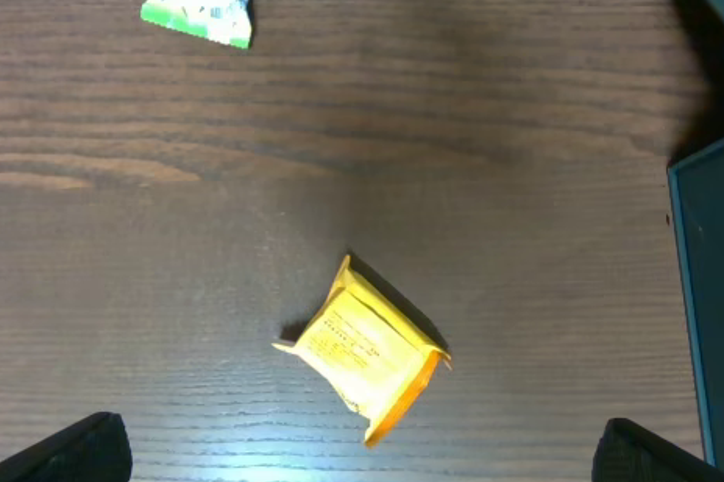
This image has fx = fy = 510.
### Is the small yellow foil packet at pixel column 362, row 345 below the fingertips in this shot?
No.

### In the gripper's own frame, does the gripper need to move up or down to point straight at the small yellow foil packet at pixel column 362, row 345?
In the end effector's frame, pointing straight at the small yellow foil packet at pixel column 362, row 345 requires the gripper to move down.

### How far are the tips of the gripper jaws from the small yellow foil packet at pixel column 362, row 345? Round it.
The gap from the gripper tips to the small yellow foil packet at pixel column 362, row 345 is around 6 in.

